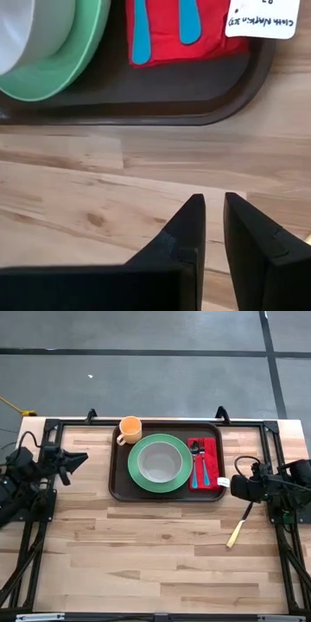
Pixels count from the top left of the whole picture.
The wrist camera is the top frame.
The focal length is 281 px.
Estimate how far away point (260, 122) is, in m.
0.237
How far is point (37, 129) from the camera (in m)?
0.387
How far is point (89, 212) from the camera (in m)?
0.371
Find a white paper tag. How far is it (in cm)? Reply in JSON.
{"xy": [262, 17], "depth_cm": 19.2}
